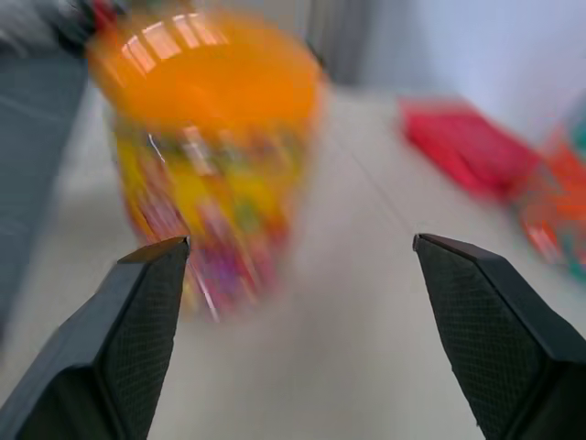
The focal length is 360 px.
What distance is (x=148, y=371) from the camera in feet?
0.233

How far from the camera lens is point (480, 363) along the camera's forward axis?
2.78 inches

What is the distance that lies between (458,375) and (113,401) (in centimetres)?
7.0

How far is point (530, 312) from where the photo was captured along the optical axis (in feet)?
0.204

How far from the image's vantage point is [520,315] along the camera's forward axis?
0.062 meters

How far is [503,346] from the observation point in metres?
0.065

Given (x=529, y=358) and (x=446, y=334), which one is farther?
(x=446, y=334)

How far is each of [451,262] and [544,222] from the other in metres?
0.381

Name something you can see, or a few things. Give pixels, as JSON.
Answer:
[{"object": "pink pouch", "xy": [467, 147]}]

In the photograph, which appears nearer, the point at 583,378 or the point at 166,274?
the point at 583,378

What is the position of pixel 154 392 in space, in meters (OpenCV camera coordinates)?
(-0.027, 0.036, 0.074)

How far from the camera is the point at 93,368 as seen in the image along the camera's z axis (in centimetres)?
5.4

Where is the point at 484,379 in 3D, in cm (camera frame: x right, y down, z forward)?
(3.8, 3.1, 6.9)

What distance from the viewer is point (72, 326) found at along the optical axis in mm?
60

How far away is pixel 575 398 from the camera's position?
2.12 inches

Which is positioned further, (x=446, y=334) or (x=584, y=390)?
(x=446, y=334)
